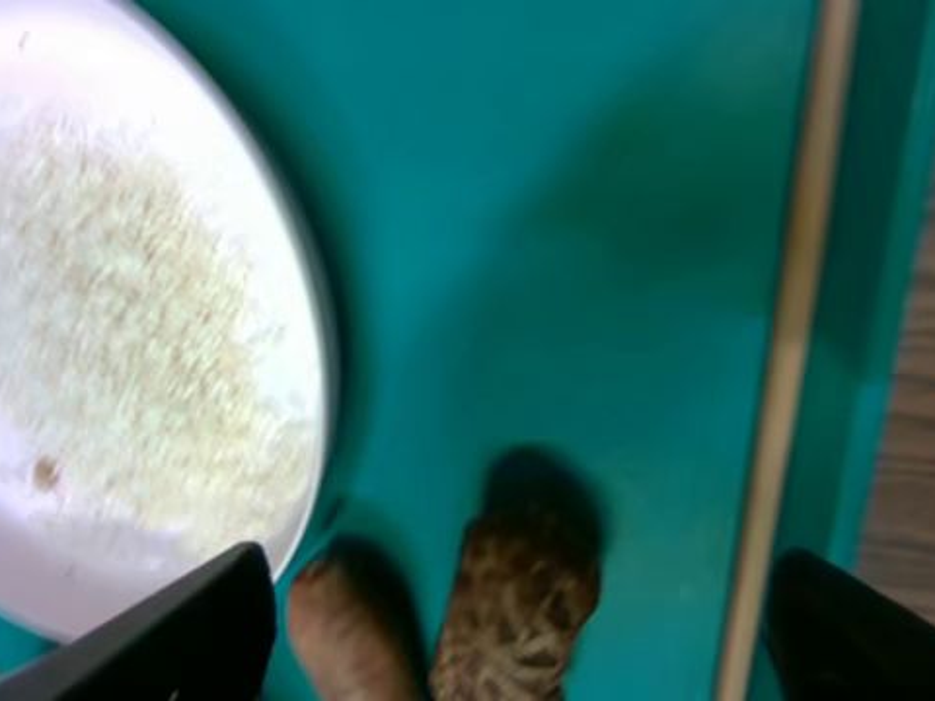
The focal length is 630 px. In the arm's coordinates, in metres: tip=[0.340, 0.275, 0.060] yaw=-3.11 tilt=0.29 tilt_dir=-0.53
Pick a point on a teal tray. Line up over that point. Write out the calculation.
Teal tray: pixel (530, 148)
Going straight down, the gripper lands at: (582, 424)
Error right in the picture ≈ -0.013 m
Error up in the picture ≈ 0.064 m
Picture right, in the arm's axes = (cos(yaw), sin(yaw)) = (cos(-3.11), sin(-3.11)) = (-1.000, -0.032)
Picture up, in the arm's axes = (-sin(yaw), cos(yaw)) = (0.032, -1.000)
Move = error right × picture right + error up × picture up = -0.013 × (-1.000, -0.032) + 0.064 × (0.032, -1.000) = (0.015, -0.064) m
Goal = tip + move = (0.340, 0.275) + (0.015, -0.064) = (0.355, 0.211) m
Distance to move = √(0.015² + (-0.064)²) = 0.066 m
Lined up to begin with (within 0.02 m)? 0.066 ≥ 0.02, so no
